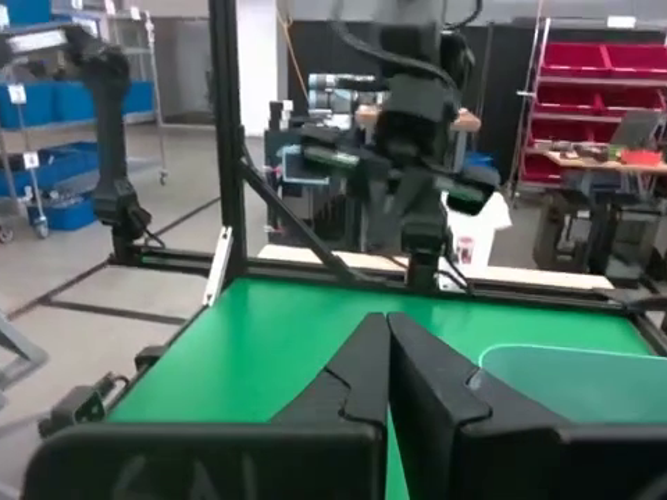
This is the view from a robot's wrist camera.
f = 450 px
Q1. Tell me the distance from the viewpoint to the surface at (493, 140). Reply in plain English.
A1. Its depth is about 421 cm.

Q2. Of the surface at (27, 299) and the surface at (67, 170), which sits deeper in the scene? Reply in plain English.
A2. That would be the surface at (67, 170).

Q3. Which of the surface at (466, 228) and the surface at (531, 260) is at the front, depth-wise? Reply in plain English.
A3. The surface at (466, 228) is nearer.

